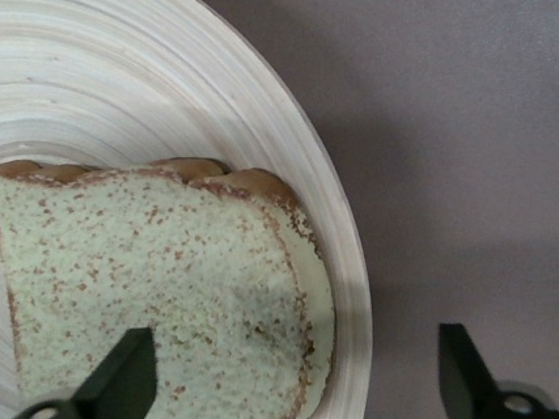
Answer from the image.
- Q: in the gripper's frame, how should the end effector translate to align with the toast at x=157, y=296?
- Left by 2 in, up by 0 in.
- How much space is there between your fingertips and the plate at x=106, y=72?
- 5 in.
- How far away along the pointing direction is the toast at x=157, y=296 from the gripper fingertips?
- 1 in.
